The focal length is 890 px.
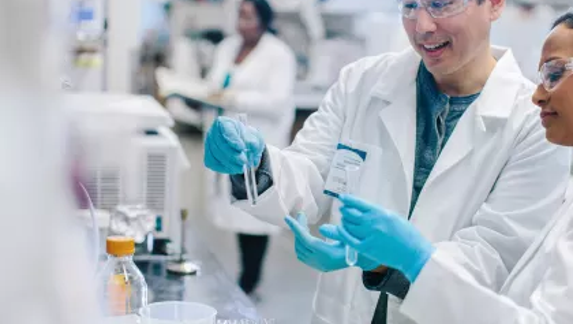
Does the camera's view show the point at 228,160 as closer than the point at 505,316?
No

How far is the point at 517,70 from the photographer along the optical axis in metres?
2.09

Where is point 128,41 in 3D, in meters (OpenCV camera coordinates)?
(-0.83, -0.63, 4.77)

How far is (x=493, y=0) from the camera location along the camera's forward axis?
2010 millimetres

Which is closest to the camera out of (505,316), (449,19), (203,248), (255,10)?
(505,316)

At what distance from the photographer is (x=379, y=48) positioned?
220 inches

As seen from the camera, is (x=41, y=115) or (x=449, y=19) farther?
(x=449, y=19)

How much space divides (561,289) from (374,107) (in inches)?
34.1

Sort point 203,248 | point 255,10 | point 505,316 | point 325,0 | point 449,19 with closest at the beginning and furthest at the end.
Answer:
point 505,316 < point 449,19 < point 203,248 < point 255,10 < point 325,0

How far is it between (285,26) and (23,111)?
8.17 meters

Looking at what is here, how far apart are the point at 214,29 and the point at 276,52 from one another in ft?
21.0

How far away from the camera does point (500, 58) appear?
2155mm

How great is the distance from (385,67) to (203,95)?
3.94 meters

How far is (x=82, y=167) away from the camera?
1.00 metres

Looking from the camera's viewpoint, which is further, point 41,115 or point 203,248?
point 203,248

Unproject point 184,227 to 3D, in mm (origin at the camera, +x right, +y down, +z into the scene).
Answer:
(-362, 234, 3206)

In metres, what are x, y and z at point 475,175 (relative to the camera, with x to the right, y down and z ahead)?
(0.42, 0.03, 1.98)

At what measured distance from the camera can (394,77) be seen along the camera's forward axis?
7.14 ft

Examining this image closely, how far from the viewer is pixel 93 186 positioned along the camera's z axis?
2.90 meters

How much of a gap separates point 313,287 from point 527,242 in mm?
4000

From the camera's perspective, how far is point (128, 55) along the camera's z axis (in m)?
4.84

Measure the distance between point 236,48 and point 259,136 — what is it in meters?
4.44

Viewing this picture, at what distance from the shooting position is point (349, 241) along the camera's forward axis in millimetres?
1545
